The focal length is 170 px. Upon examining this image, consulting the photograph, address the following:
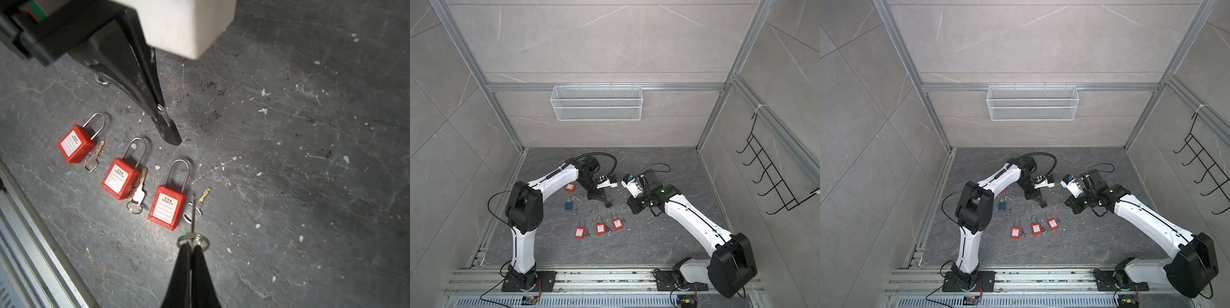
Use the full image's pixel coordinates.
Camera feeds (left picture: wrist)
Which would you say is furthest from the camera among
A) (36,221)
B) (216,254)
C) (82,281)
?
(36,221)

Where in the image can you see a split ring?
(194, 239)

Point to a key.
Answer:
[193,213]

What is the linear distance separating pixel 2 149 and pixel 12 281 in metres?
0.222

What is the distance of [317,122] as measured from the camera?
23.5 cm

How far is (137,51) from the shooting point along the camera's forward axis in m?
0.120

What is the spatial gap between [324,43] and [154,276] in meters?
0.374

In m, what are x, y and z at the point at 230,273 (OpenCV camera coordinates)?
(0.032, 0.143, 0.224)

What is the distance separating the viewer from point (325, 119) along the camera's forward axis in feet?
0.769

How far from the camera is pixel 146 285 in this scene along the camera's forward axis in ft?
0.770

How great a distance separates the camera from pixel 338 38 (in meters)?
0.245

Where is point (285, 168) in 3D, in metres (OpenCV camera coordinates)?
(0.102, 0.018, 0.233)

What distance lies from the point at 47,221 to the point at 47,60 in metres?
0.300

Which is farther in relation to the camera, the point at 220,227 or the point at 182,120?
the point at 182,120

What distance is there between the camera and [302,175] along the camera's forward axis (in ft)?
0.753

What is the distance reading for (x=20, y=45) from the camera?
0.084 m

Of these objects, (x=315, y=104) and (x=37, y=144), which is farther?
(x=37, y=144)

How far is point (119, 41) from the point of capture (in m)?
0.102

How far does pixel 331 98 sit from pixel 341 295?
0.218 m
